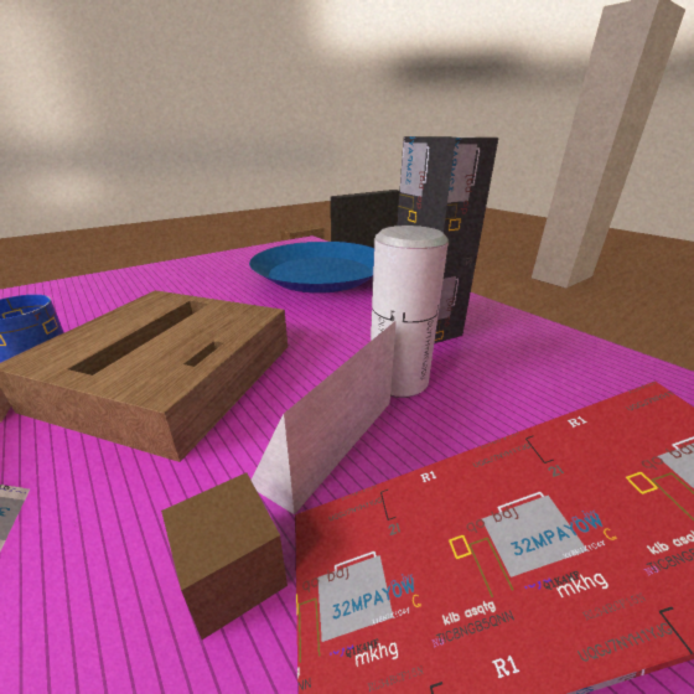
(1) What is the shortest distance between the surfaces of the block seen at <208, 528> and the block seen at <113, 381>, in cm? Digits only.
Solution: 7.1
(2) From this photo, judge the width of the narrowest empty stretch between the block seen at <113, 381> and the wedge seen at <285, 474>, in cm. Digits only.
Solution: 5.5
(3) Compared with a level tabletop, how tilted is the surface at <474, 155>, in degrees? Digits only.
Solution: 90
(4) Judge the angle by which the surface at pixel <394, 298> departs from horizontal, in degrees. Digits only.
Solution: 90
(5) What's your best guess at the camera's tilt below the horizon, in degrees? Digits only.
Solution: 30
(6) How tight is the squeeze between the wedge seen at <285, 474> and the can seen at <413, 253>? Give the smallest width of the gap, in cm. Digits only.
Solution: 0.4
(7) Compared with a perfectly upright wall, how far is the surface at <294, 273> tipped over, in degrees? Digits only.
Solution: 90
